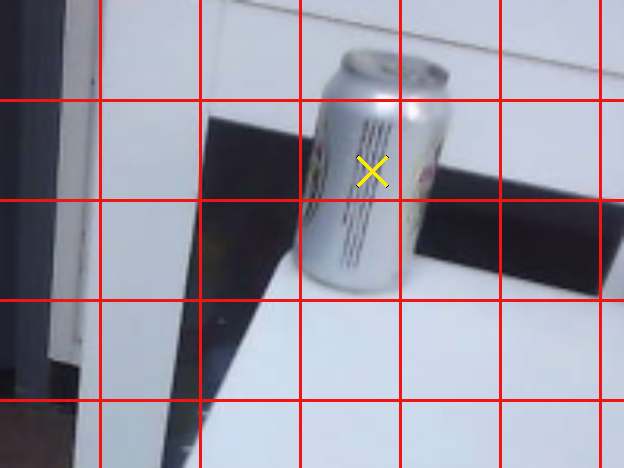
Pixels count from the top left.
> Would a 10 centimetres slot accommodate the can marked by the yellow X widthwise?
Yes.
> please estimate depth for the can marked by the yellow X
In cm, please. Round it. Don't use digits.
Forty-six centimetres.
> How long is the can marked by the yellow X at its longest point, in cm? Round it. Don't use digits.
Twelve centimetres.
